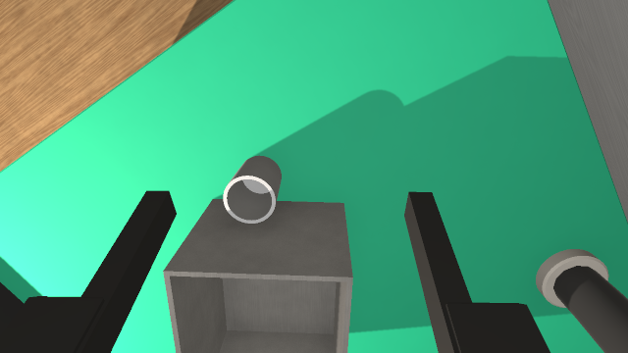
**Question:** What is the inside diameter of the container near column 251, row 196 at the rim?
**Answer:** 5.1cm

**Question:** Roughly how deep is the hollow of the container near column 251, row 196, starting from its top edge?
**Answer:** 7.3cm

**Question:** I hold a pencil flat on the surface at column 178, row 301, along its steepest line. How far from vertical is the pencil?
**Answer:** 2 deg

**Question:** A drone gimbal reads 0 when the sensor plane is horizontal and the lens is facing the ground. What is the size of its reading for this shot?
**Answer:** 21 deg

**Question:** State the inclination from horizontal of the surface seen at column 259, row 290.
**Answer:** 0 deg

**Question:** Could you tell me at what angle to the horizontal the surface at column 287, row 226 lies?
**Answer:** 90 deg

